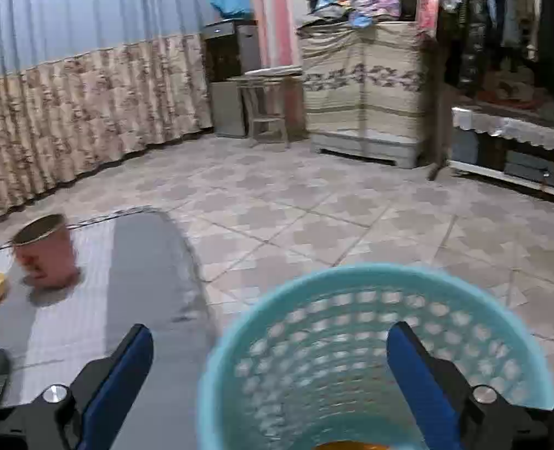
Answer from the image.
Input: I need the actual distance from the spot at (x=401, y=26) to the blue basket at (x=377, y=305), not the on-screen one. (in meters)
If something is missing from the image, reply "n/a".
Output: The distance is about 1.8 metres.
